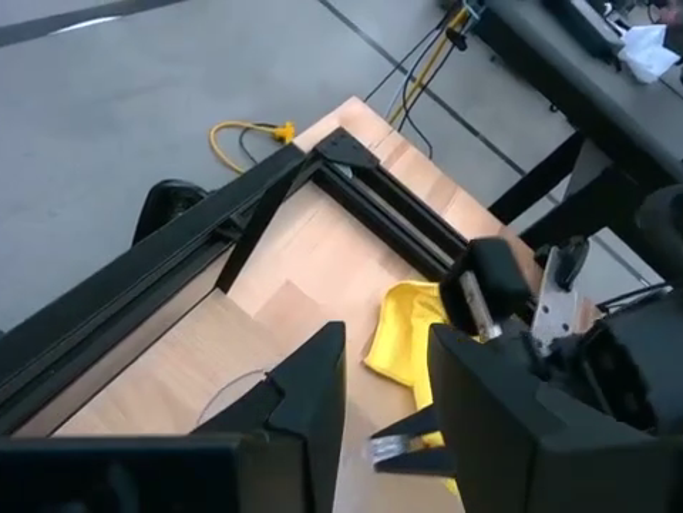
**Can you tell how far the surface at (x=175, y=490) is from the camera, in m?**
0.036 m

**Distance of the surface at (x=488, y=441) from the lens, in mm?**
71 mm

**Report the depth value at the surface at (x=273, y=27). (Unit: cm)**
223.9 cm

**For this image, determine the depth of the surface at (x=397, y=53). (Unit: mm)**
2610 mm

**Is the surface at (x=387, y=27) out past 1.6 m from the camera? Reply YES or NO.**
YES

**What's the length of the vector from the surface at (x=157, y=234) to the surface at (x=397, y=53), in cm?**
273.4 cm

